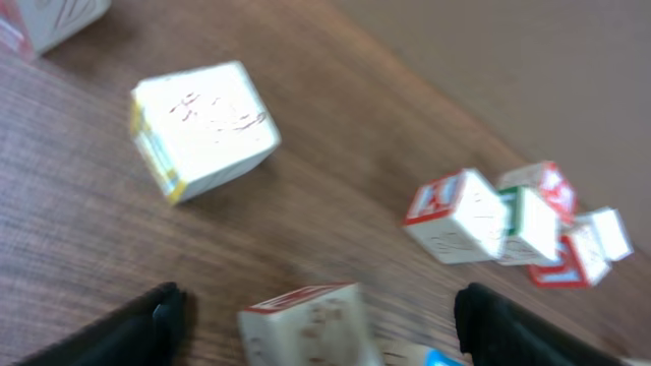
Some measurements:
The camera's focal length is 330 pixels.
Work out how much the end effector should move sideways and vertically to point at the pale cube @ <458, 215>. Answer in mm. right by 56 / up by 0
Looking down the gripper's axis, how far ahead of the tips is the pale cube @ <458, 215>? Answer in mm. 47
